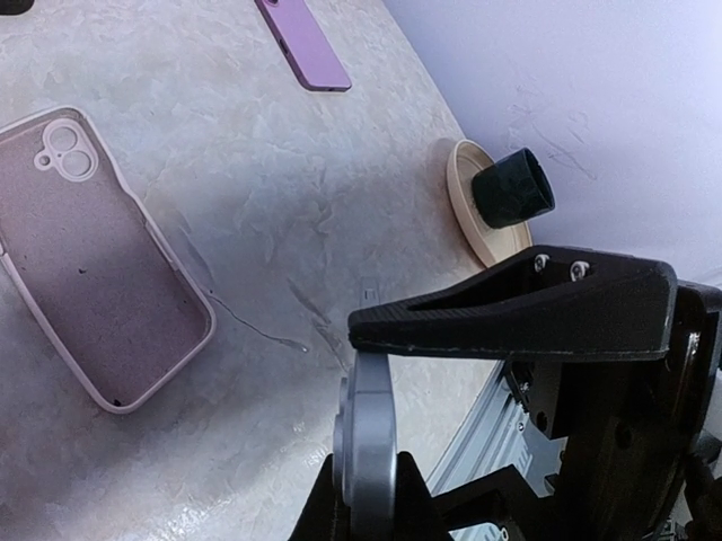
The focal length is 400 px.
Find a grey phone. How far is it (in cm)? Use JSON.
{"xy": [370, 451], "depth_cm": 6.2}
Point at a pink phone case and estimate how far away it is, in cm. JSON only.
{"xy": [96, 259], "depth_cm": 16.5}
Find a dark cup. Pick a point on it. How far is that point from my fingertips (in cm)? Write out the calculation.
Where the fingertips would meet: at (367, 468), depth ≈ 9.4 cm
Dark cup: at (513, 189), depth ≈ 45.6 cm
Forward = object depth − fingertip depth = 45.6 − 9.4 = 36.2 cm
Right of the fingertips ≈ 18.3 cm
Down from the fingertips ≈ -15.0 cm
Distance = √(forward² + right² + down²) = √(36.2² + 18.3² + (-15.0)²) = 43.2 cm
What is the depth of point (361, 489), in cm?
6.1
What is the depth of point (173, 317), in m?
0.186
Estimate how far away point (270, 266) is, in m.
0.242
